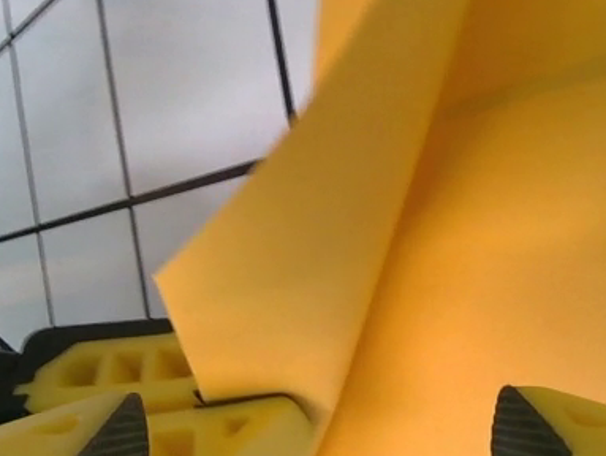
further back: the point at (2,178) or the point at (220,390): the point at (2,178)
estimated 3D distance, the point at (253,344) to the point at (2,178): 11.1 inches
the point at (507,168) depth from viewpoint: 5.2 inches
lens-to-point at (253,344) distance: 5.0 inches
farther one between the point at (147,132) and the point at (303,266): the point at (147,132)
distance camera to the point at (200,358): 5.1 inches
